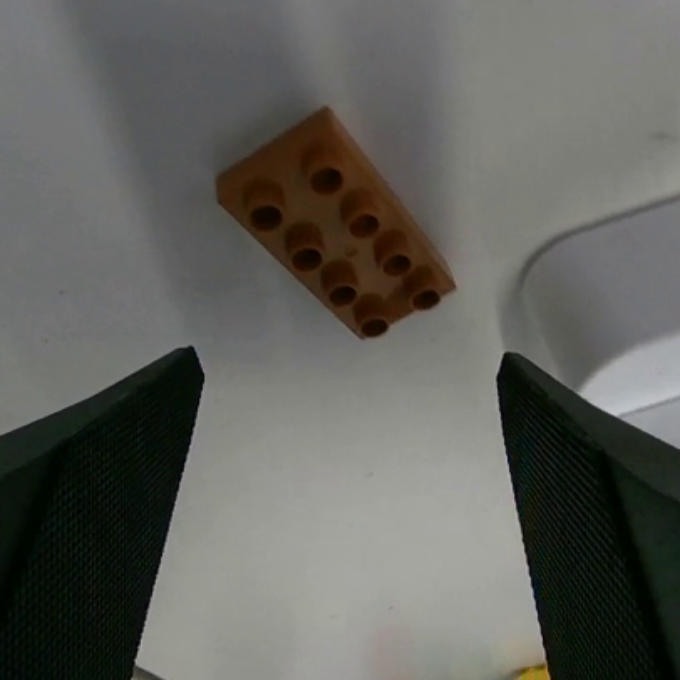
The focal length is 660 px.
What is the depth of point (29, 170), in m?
0.137
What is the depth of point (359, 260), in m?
0.164
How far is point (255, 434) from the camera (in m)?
0.221
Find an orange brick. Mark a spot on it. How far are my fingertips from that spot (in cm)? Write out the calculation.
Where the fingertips would meet: pixel (345, 360), depth ~ 14.9 cm
Orange brick: pixel (335, 223), depth ~ 15.4 cm
Forward = object depth - fingertip depth = 15.4 - 14.9 = 0.5 cm
Right of the fingertips ~ -0.2 cm
Down from the fingertips ~ -3.1 cm
Straight-line distance = sqrt(forward**2 + right**2 + down**2) = sqrt(0.5**2 + (-0.2)**2 + (-3.1)**2) = 3.1 cm
